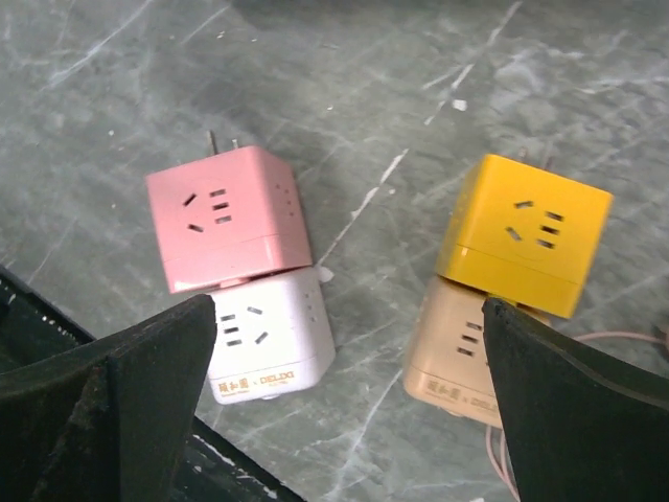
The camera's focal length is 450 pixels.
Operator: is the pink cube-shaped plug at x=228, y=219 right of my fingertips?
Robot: no
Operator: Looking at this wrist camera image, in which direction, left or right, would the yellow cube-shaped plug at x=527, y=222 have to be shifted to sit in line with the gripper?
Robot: left
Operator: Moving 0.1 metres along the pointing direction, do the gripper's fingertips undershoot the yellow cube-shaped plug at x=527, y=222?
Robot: no
